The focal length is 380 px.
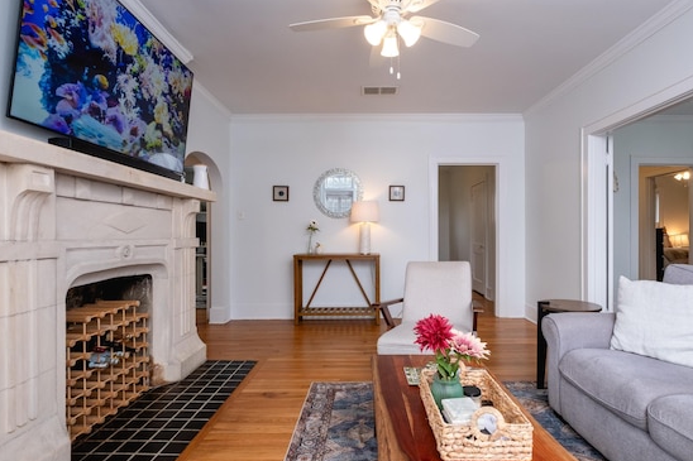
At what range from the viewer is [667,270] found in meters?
2.15

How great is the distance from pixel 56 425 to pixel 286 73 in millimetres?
3023

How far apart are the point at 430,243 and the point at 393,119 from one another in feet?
5.31

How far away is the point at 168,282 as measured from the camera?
279cm

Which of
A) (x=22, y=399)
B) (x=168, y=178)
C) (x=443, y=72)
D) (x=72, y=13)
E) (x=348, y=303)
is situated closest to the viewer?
(x=22, y=399)

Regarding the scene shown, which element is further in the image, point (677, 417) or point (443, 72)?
point (443, 72)

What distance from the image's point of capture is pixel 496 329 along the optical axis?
4.18 metres

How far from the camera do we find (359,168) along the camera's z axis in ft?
15.7

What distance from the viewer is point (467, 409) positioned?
4.16ft

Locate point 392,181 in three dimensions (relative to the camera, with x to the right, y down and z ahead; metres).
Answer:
(0.59, -0.62, 4.78)

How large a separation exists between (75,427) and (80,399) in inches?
8.3

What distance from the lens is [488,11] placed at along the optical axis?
8.23ft

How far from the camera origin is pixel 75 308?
2276mm

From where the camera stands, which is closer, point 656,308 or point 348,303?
point 656,308

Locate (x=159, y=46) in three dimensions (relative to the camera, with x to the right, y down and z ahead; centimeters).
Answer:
(-126, -125, 263)

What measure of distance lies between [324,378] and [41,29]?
255cm

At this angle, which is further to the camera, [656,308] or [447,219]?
[447,219]

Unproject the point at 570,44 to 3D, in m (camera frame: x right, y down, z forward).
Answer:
(1.78, -1.47, 2.95)

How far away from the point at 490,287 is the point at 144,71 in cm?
526

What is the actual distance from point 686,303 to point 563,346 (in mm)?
613

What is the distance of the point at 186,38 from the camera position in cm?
294

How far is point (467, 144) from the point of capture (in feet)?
15.5

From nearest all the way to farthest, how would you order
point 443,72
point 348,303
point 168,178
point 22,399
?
point 22,399
point 168,178
point 443,72
point 348,303
